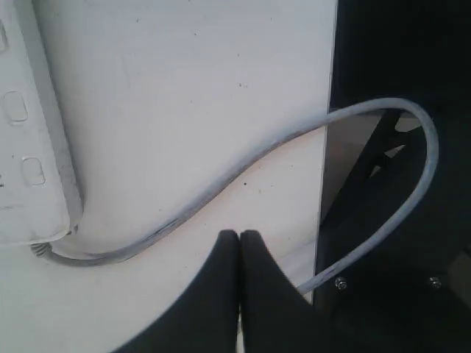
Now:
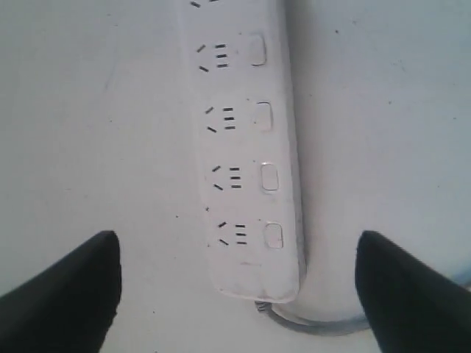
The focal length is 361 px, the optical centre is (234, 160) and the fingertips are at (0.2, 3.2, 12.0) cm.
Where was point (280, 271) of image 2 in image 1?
[45, 208]
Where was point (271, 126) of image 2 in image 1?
[5, 47]
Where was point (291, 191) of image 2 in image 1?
[44, 121]
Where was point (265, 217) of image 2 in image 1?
[19, 152]
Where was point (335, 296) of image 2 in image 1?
[117, 224]
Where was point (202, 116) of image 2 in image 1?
out of view
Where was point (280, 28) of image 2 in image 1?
out of view
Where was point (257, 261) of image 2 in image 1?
[18, 202]
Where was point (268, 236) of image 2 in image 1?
[27, 173]
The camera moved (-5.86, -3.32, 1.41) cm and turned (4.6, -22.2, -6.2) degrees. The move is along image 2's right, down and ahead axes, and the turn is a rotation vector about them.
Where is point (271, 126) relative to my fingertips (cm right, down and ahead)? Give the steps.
Match in image 1: (5, 47)
Lens distortion: small
With the camera's turn undone = (5, 47) rotated by (-4.6, 22.2, 6.2) degrees = (181, 78)
Disparity in x = 181 − 271 = -90 px
Pixels from centre = 181 − 234 = -53 px
Depth = (focal length × move right − pixels from centre × move ahead) / disparity = (361 × (-5.86) − (-53) × 1.41) / (-90) = (-2115.46 − (-74.73)) / (-90) = -2040.73 / (-90) = 22.7 cm
Right of the camera = (x − centre x) × depth / focal length = (271 − 234) × 22.7 / 361 = 2.3 cm
Down from the camera = (y − centre y) × depth / focal length = (126 − 160) × 22.7 / 361 = -2.1 cm
From the fingertips = (right, down, depth) − fingertips = (2.3, -2.1, 22.7) − (0.2, 3.2, 12.0) = (2.1, -5.3, 10.7) cm
Is that point where the fingertips would close? no
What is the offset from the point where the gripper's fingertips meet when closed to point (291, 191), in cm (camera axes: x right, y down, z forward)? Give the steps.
Match in image 1: (44, 121)
Lens distortion: small
With the camera's turn undone = (44, 121) rotated by (-4.6, 22.2, 6.2) degrees = (202, 142)
Disparity in x = 202 − 291 = -89 px
Pixels from centre = 202 − 234 = -32 px
Depth = (focal length × move right − pixels from centre × move ahead) / disparity = (361 × (-5.86) − (-32) × 1.41) / (-89) = (-2115.46 − (-45.12)) / (-89) = -2070.34 / (-89) = 23.3 cm
Right of the camera = (x − centre x) × depth / focal length = (291 − 234) × 23.3 / 361 = 3.7 cm
Down from the camera = (y − centre y) × depth / focal length = (191 − 160) × 23.3 / 361 = 2.0 cm
From the fingertips = (right, down, depth) − fingertips = (3.7, 2.0, 23.3) − (0.2, 3.2, 12.0) = (3.5, -1.2, 11.3) cm
Is that point where the fingertips would close? no
